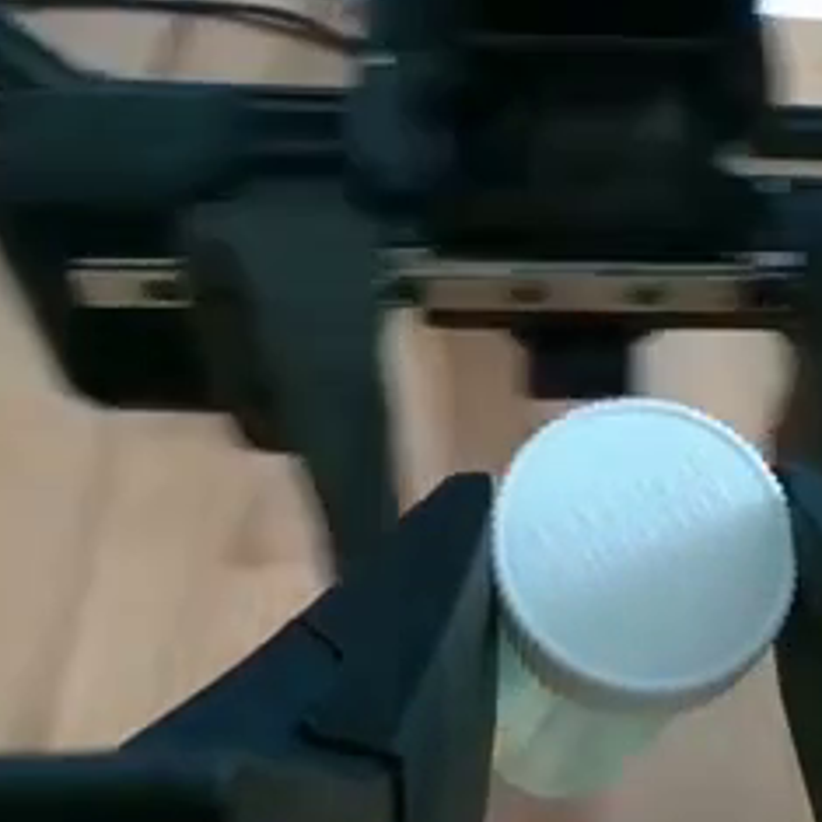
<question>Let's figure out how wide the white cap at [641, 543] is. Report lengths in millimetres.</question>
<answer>25 millimetres</answer>
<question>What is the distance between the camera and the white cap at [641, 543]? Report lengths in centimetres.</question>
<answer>9.2 centimetres</answer>
